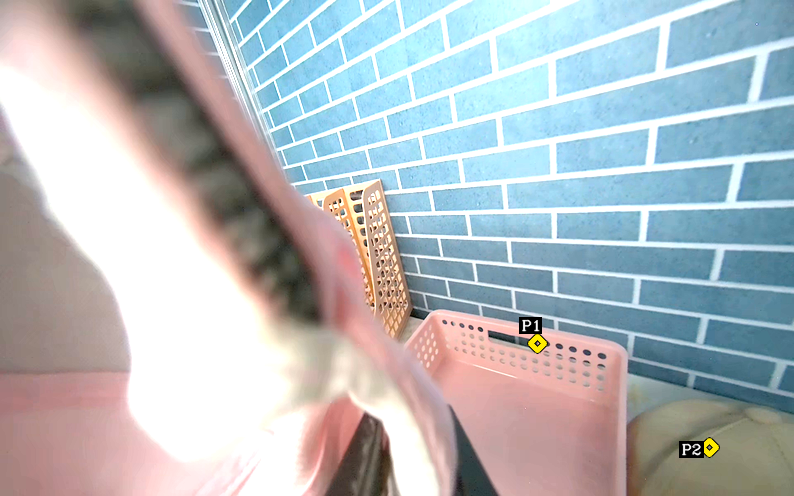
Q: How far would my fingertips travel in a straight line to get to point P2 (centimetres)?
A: 27.0
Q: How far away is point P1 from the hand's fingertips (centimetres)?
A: 35.2
